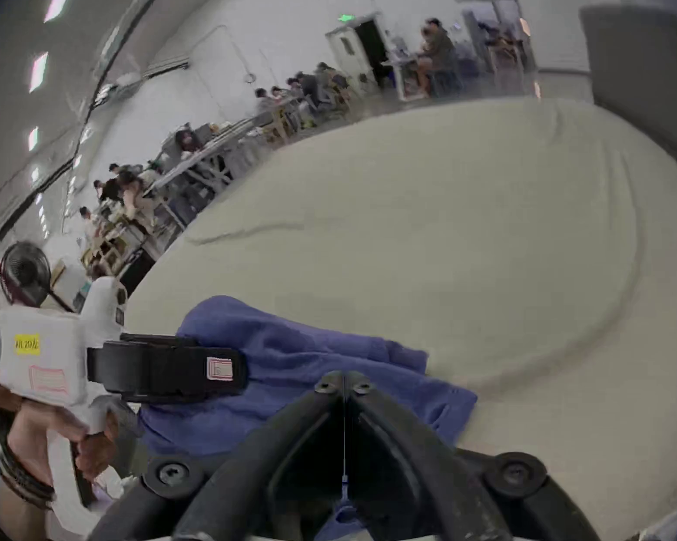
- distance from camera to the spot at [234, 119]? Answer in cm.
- 687.3 cm
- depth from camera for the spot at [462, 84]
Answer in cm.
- 346.8 cm
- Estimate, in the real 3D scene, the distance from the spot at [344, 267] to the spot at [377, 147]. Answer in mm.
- 561 mm
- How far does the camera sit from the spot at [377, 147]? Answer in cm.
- 77.1 cm
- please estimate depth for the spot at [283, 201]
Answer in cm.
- 72.2 cm
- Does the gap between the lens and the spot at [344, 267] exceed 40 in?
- nope
